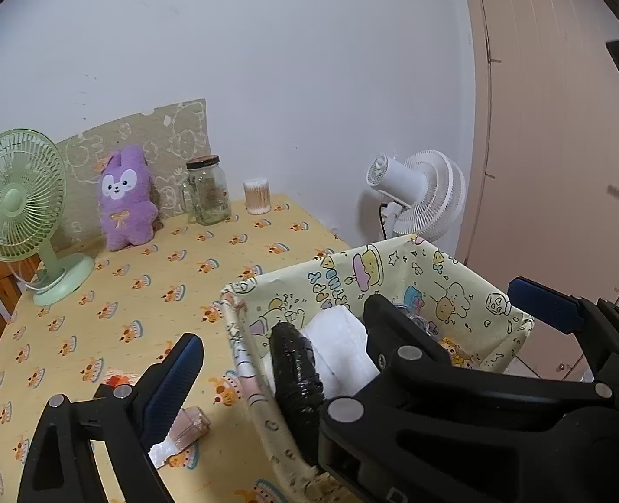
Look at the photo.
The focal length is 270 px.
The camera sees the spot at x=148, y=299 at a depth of 334 mm.
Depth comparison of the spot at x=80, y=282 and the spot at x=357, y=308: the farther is the spot at x=80, y=282.
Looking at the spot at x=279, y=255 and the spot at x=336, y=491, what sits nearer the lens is the spot at x=336, y=491.
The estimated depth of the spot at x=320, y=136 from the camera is 699 mm.
